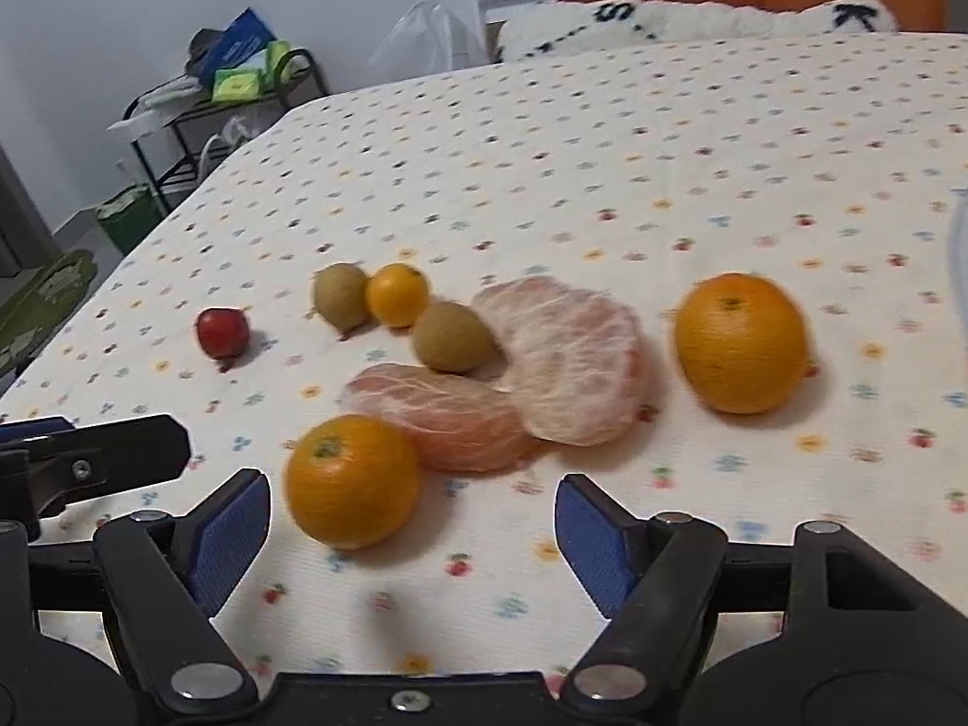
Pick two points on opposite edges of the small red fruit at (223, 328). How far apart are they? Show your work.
Actual size ≈ 2.5 cm
Edges: (223, 307), (223, 365)
Size in pixels = 365 - 307 = 58 px
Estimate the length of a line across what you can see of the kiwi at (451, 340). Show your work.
Actual size ≈ 2.7 cm
Edges: (423, 313), (480, 369)
Size in pixels = √((480 - 423)² + (369 - 313)²) = 80 px
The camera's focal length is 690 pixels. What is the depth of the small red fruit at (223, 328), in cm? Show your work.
Depth = focal length · actual size / size in pixels = 690 · 2.5 / 58 = 29.7 cm
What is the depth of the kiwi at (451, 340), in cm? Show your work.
Depth = focal length · actual size / size in pixels = 690 · 2.7 / 80 = 23.3 cm
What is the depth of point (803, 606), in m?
0.064
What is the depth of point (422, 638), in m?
0.166
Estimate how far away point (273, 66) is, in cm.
174.1
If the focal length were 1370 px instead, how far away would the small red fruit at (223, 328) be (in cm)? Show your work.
Depth = focal length · actual size / size in pixels = 1370 · 2.5 / 58 = 59.1 cm
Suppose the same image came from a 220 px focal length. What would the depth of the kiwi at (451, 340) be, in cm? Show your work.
Depth = focal length · actual size / size in pixels = 220 · 2.7 / 80 = 7.4 cm
